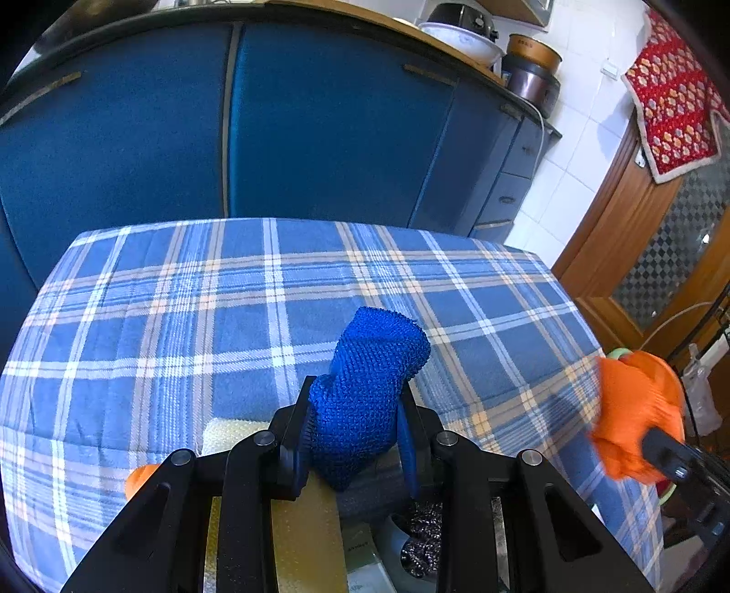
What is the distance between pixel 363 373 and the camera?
10.6 centimetres

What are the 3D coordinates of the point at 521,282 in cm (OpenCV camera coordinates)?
(17.3, -3.2, 26.3)

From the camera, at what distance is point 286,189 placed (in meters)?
0.441

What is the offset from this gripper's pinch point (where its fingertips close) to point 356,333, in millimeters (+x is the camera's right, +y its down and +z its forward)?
(-1, -25, 4)

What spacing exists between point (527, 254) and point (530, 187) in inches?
40.75

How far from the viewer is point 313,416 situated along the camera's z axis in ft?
0.317

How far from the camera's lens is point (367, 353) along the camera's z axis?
11.7cm

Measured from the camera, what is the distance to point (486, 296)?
232 millimetres

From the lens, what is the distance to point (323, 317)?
0.180 meters

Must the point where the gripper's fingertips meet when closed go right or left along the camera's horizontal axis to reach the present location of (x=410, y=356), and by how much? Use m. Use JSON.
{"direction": "right", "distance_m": 0.023}

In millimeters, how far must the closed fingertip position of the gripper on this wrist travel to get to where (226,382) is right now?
71

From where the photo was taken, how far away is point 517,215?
3.751ft

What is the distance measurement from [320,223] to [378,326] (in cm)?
15.5

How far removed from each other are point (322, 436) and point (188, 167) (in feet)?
1.314

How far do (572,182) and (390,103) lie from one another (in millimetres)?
985

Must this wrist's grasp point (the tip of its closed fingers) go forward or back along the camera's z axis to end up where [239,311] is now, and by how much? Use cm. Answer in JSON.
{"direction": "forward", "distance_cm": 3.9}

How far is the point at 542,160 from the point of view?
0.921 meters

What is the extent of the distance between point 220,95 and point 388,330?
1.238ft

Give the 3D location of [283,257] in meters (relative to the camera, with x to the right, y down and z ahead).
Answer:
(-0.058, -0.042, 0.211)

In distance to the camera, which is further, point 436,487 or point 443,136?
point 443,136

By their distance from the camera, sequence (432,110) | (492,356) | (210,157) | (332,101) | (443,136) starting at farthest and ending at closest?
1. (443,136)
2. (432,110)
3. (332,101)
4. (210,157)
5. (492,356)

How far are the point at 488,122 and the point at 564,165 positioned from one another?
24.07 inches

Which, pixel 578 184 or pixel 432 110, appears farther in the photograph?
pixel 578 184

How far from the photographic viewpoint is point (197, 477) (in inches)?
2.47

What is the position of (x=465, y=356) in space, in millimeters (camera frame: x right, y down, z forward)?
(73, 30, 181)

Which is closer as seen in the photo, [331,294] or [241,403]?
[241,403]

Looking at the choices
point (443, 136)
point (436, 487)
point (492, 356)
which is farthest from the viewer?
point (443, 136)
